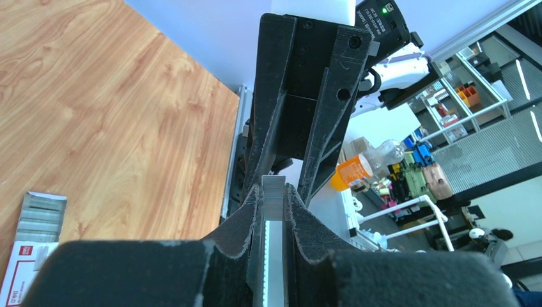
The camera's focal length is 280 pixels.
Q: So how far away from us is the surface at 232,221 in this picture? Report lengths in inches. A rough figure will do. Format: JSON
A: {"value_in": 4}
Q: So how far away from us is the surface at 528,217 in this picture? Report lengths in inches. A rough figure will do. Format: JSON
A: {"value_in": 140}
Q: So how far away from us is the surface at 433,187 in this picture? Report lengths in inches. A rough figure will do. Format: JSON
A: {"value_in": 152}
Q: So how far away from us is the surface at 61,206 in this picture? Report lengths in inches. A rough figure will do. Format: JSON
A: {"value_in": 13}
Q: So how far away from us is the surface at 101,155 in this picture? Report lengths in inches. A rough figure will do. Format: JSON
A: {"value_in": 16}
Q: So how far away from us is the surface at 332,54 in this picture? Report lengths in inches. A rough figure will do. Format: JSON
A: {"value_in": 7}
